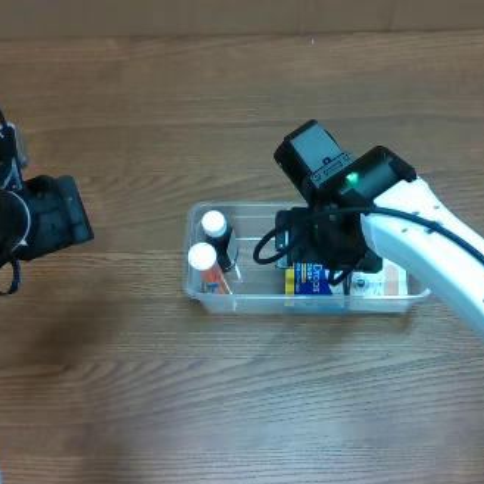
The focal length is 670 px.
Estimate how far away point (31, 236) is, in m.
0.616
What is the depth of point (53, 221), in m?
0.625
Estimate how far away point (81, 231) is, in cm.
64.5
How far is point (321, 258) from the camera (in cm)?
75.9
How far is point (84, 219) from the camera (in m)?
0.645
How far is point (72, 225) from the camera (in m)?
0.645
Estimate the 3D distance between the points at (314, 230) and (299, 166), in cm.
8.9
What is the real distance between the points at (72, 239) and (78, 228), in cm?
1.1
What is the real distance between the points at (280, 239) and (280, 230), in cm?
1.1
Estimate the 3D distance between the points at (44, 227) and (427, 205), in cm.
35.0
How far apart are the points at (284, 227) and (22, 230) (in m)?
0.296
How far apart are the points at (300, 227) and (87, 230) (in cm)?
23.8
